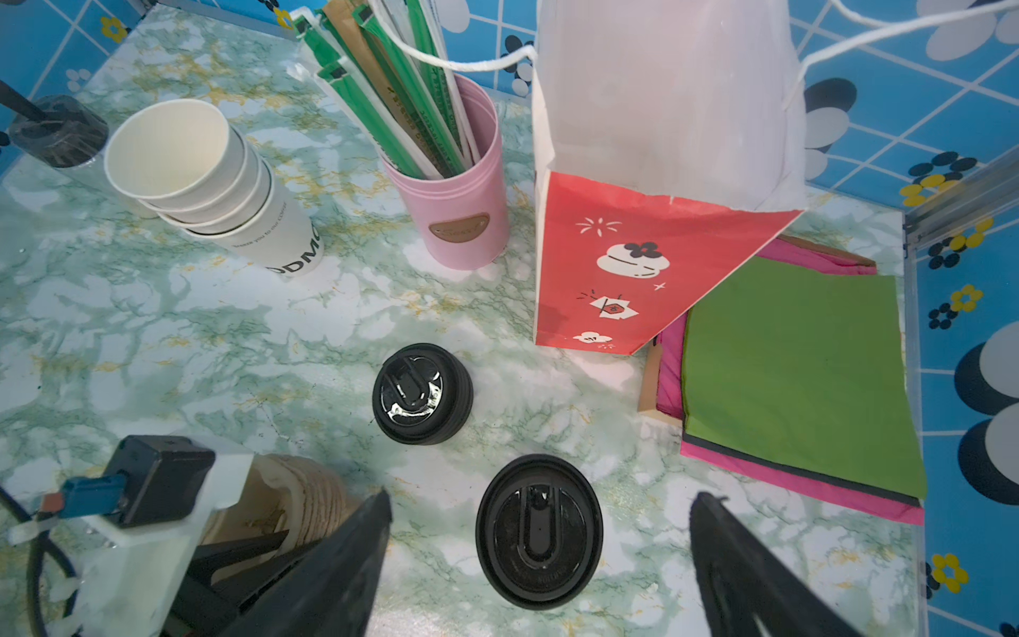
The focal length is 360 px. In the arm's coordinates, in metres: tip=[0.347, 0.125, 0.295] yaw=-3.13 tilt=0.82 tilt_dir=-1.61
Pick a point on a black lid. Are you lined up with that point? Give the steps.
Black lid: pixel (422, 394)
Spot straight below the gripper: (521, 472)
Gap right in the picture ≈ -0.089 m
Gap up in the picture ≈ 0.058 m
Picture right, in the arm's axes = (cos(yaw), sin(yaw)) = (cos(-3.13), sin(-3.13)) = (-1.000, -0.012)
Picture up, in the arm's axes = (-sin(yaw), cos(yaw)) = (0.012, -1.000)
Move = gap right × picture right + gap up × picture up = -0.089 × (-1.000, -0.012) + 0.058 × (0.012, -1.000) = (0.090, -0.057) m
Target = tip + move = (0.347, 0.125) + (0.090, -0.057) = (0.437, 0.068) m
Distance to move = √(0.090² + (-0.057)²) = 0.107 m
Lined up (within 0.02 m)? 0.107 ≥ 0.02, so no
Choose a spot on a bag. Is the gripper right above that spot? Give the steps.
Bag: pixel (617, 136)
Spot straight below the gripper: (521, 472)
Gap right in the picture ≈ 0.103 m
Gap up in the picture ≈ 0.318 m
Picture right, in the arm's axes = (cos(yaw), sin(yaw)) = (cos(-3.13), sin(-3.13)) = (-1.000, -0.012)
Picture up, in the arm's axes = (-sin(yaw), cos(yaw)) = (0.012, -1.000)
Move = gap right × picture right + gap up × picture up = 0.103 × (-1.000, -0.012) + 0.318 × (0.012, -1.000) = (-0.099, -0.319) m
Target = tip + move = (0.347, 0.125) + (-0.099, -0.319) = (0.248, -0.194) m
Distance to move = √((-0.099)² + (-0.319)²) = 0.334 m
Lined up (within 0.02 m)? 0.334 ≥ 0.02, so no
